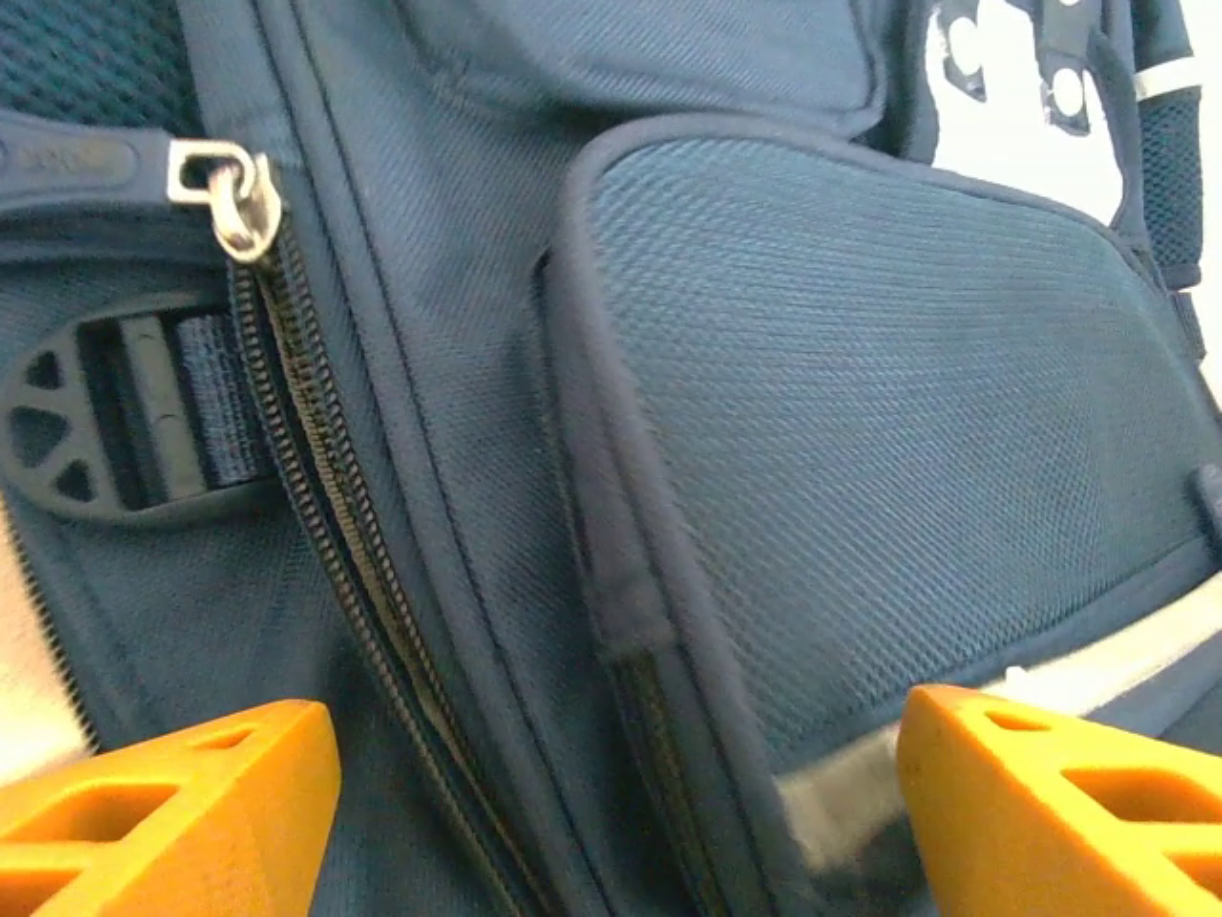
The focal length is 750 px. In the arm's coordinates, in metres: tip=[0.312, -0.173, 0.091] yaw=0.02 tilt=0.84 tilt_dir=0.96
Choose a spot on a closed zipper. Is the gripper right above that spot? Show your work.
Closed zipper: at (325, 497)
Going straight down, the gripper lands at: (619, 736)
Error right in the image ≈ -0.032 m
Error up in the image ≈ 0.030 m
Image right, in the arm's axes = (cos(yaw), sin(yaw)) = (cos(0.02), sin(0.02)) = (1.000, 0.020)
Image up, in the arm's axes = (-sin(yaw), cos(yaw)) = (-0.020, 1.000)
Move = error right × image right + error up × image up = -0.032 × (1.000, 0.020) + 0.030 × (-0.020, 1.000) = (-0.033, 0.029) m
New position = tip + move = (0.312, -0.173) + (-0.033, 0.029) = (0.279, -0.144) m
Distance to move = √((-0.033)² + 0.029²) = 0.044 m
Lined up (within 0.02 m)? 0.044 ≥ 0.02, so no
